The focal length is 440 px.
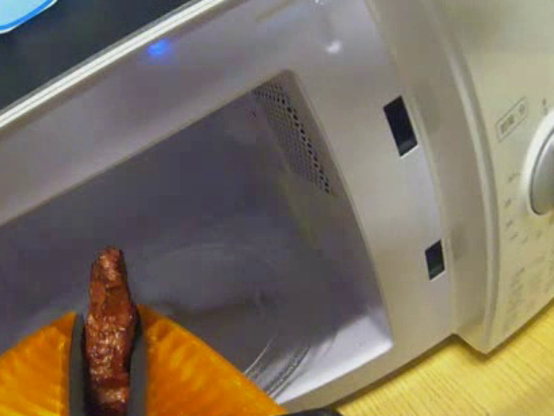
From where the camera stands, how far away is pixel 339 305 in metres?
0.246

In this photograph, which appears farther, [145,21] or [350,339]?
[145,21]

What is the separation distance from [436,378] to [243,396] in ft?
0.560

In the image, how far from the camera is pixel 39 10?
0.422 meters

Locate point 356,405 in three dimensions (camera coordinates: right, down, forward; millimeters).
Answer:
(56, 126, 225)

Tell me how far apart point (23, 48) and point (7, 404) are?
0.509 m

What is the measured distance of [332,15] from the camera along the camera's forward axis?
0.381 feet

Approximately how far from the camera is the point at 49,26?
43.4 cm

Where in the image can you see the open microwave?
(310, 147)

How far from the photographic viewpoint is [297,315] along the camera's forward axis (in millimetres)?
252

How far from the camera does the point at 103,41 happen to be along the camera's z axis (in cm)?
46.5

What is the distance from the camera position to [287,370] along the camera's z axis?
222 mm

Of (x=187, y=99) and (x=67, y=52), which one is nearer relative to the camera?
(x=187, y=99)

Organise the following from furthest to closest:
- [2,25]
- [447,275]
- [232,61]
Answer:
[2,25]
[447,275]
[232,61]

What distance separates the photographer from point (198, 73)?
11.1cm

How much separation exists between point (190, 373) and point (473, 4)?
137mm

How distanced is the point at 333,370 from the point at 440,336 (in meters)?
0.066

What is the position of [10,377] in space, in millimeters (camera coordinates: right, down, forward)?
(-58, 51, 87)
